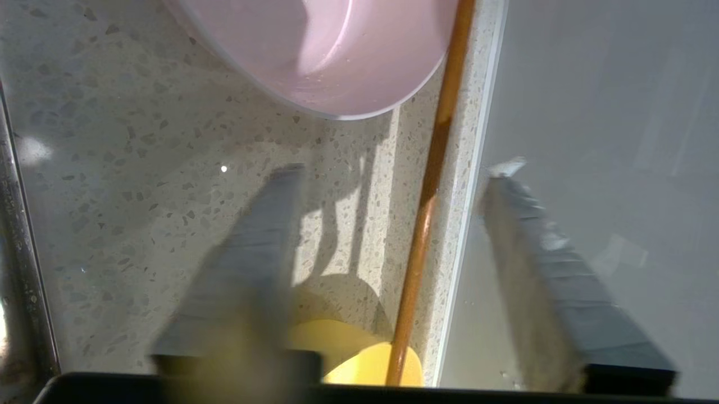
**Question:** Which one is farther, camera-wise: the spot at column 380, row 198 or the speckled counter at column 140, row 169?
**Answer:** the spot at column 380, row 198

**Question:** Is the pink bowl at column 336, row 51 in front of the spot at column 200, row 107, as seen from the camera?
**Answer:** no

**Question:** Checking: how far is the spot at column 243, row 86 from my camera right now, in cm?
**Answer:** 13.9 centimeters

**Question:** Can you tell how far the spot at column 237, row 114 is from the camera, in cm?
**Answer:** 14.0 centimeters

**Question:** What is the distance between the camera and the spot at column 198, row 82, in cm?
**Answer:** 12.7 centimeters

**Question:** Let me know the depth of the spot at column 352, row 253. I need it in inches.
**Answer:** 8.0 inches

